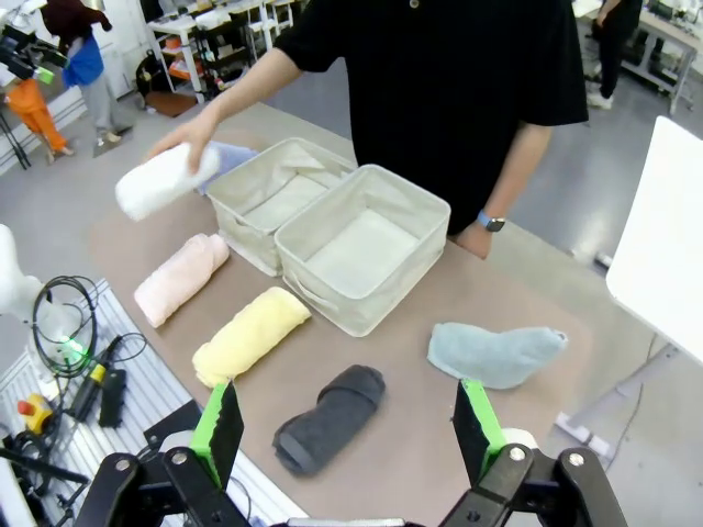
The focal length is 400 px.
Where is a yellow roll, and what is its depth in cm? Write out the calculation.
Pixel: (250, 335)
Endpoints: (232, 318), (263, 356)
Size in the image = √((263 - 232)² + (356 - 318)²) = 49 px
Physical size ≈ 8.7 cm
Depth = focal length · physical size / size in the image = 400 · 8.7 / 49 = 71.0 cm
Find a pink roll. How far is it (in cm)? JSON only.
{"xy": [178, 278], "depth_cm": 75.0}
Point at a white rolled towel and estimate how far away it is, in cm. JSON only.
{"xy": [157, 182], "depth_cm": 63.8}
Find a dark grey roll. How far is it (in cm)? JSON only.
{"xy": [327, 417], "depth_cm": 56.9}
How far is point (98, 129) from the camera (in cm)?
272.5
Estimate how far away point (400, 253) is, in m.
0.83
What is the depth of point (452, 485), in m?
0.56
